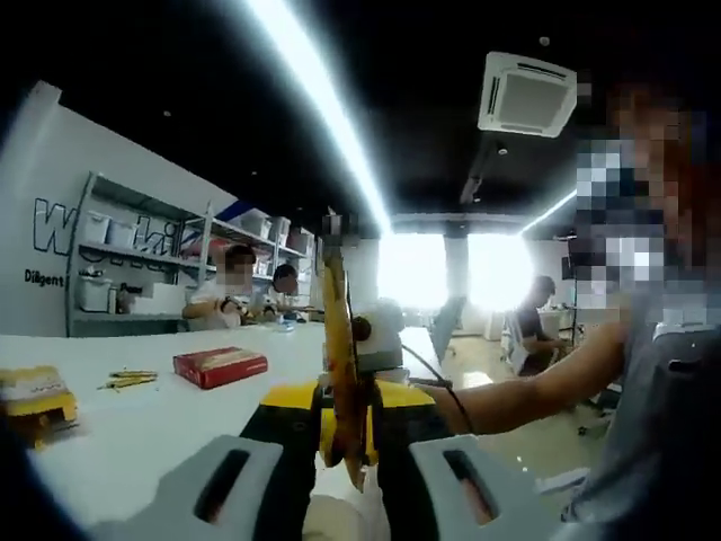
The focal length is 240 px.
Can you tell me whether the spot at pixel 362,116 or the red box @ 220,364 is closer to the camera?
The red box @ 220,364
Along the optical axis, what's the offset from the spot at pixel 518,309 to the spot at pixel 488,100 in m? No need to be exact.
-0.4 m
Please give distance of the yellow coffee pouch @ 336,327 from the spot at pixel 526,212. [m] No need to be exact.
5.5 m
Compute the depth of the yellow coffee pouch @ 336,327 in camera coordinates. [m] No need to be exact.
0.1 m
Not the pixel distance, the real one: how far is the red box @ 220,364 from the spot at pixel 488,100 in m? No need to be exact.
2.3 m
